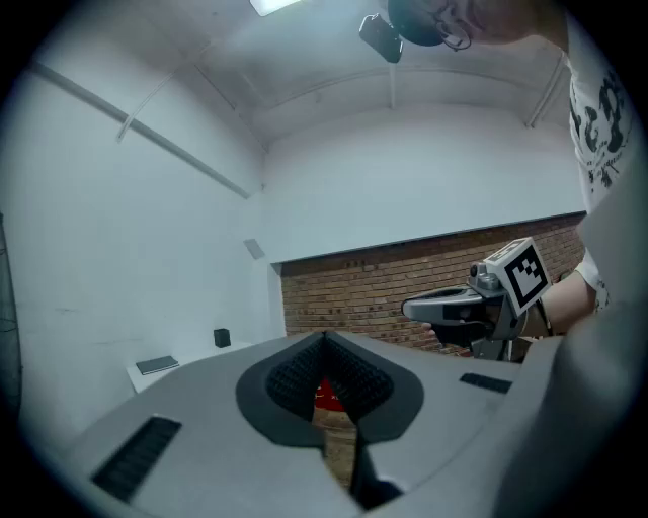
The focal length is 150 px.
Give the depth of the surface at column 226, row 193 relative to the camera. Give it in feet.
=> about 4.4 ft
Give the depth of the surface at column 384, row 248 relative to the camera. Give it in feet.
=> about 4.7 ft
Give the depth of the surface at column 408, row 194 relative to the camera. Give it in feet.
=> about 4.2 ft
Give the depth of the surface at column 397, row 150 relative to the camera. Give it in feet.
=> about 4.5 ft
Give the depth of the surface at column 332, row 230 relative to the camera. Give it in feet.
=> about 4.8 ft
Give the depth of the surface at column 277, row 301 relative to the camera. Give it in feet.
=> about 5.3 ft
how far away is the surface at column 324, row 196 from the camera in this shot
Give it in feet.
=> about 5.1 ft
